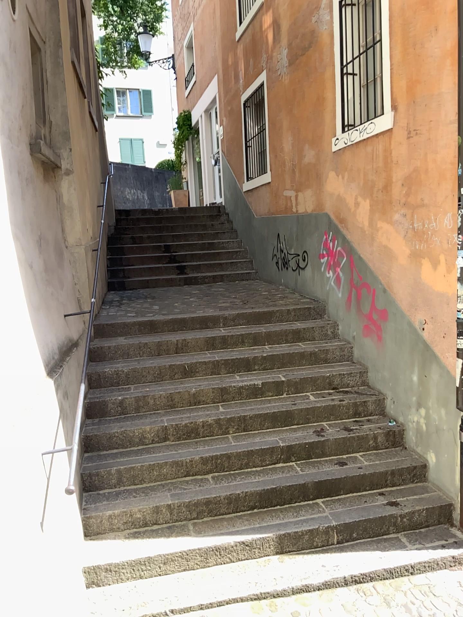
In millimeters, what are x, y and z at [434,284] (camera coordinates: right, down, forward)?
(1486, -164, 3785)

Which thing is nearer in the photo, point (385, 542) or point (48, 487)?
point (48, 487)

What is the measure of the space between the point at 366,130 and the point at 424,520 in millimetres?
3192

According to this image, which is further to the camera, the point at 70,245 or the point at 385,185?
the point at 70,245

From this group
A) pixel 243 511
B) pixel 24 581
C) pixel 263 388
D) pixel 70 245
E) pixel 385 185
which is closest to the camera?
pixel 24 581

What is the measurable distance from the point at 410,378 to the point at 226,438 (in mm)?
1533

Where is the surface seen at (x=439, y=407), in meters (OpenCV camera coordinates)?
(1.52, 0.74, 3.79)

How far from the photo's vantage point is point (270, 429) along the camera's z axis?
4.22m

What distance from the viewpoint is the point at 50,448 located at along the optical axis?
2.84 meters

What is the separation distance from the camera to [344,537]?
3.54 meters

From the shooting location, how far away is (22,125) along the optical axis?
11.8 feet

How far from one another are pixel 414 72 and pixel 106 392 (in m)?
3.52

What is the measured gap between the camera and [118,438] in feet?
13.4

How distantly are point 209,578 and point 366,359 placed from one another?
247cm

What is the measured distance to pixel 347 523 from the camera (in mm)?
3496

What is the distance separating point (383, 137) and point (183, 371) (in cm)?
266

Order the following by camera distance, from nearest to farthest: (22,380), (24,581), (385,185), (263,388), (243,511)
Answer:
(24,581) < (22,380) < (243,511) < (385,185) < (263,388)

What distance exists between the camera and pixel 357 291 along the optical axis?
4898 millimetres

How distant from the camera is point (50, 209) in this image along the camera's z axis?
443cm

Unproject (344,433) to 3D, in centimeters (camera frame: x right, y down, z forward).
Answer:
(91, 103, 418)

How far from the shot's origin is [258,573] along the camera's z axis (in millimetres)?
3215

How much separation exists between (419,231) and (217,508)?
8.22ft
